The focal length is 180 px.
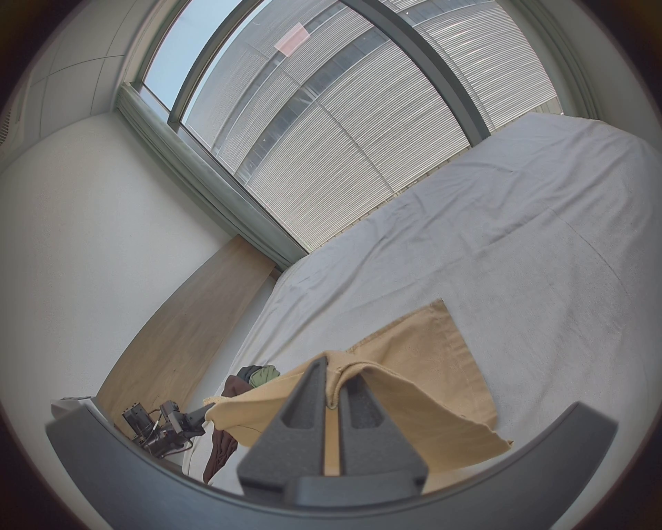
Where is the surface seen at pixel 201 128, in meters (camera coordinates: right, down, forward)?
(-1.002, -1.060, 0.983)

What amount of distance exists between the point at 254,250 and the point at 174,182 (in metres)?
0.913

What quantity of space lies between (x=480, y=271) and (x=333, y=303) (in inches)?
16.37

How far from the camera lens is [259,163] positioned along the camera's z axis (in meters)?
1.082

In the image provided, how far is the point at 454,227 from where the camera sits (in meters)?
0.409

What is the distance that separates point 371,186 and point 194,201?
135.1cm

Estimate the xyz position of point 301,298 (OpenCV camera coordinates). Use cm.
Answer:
(-12.9, 14.7, 78.3)

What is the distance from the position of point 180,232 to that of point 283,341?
109.0 cm

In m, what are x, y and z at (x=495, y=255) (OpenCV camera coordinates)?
(0.319, -0.019, 0.269)

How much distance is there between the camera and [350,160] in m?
0.958

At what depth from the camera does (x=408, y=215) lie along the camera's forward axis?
640 millimetres

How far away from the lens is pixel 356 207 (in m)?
1.114

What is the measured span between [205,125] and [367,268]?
1.572m

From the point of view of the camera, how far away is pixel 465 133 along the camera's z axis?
688mm

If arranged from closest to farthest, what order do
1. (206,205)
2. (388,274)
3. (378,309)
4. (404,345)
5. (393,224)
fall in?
1. (404,345)
2. (378,309)
3. (388,274)
4. (393,224)
5. (206,205)

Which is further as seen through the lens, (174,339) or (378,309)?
(174,339)

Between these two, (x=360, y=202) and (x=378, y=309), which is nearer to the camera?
(x=378, y=309)

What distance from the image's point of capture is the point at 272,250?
1317 mm

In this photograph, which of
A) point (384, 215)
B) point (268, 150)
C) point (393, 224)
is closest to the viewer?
point (393, 224)

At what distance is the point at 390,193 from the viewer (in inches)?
39.72

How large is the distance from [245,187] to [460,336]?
1.471 m

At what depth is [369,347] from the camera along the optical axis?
12.78 inches
